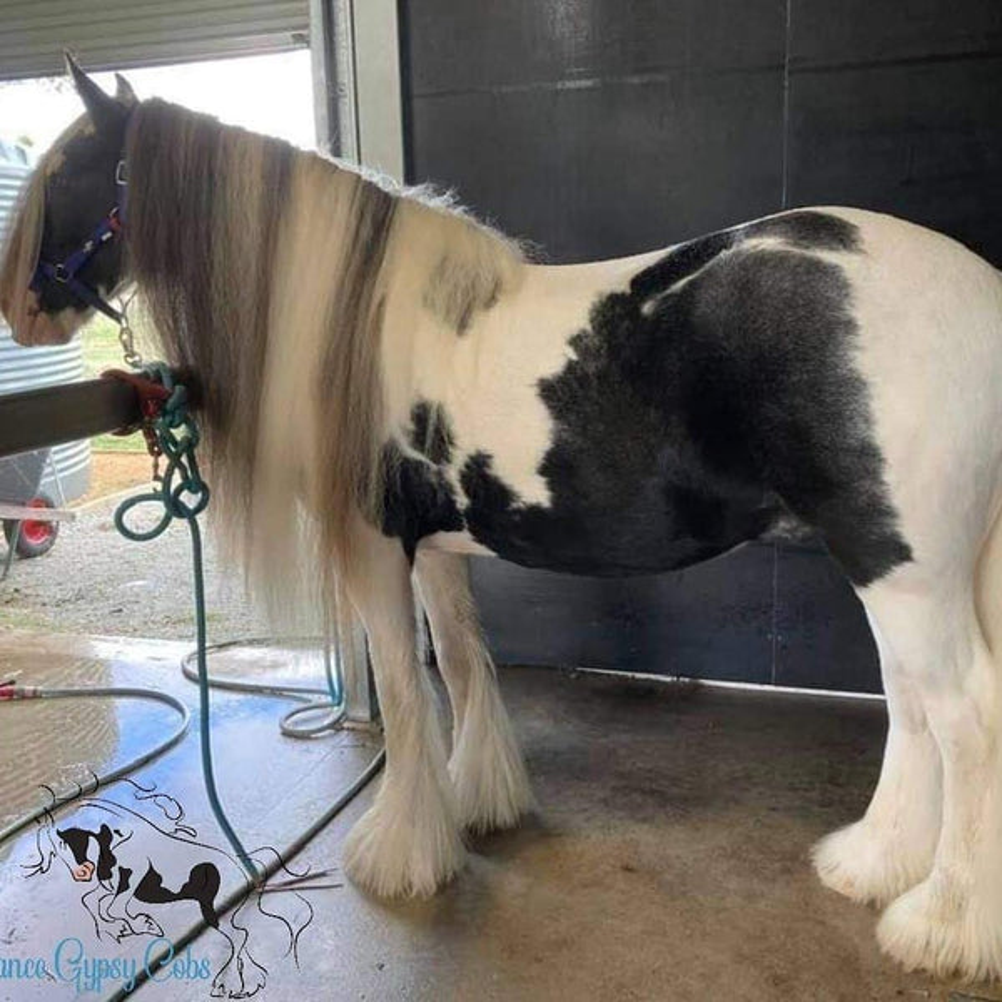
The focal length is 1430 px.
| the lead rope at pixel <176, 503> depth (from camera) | 273.0 centimetres |
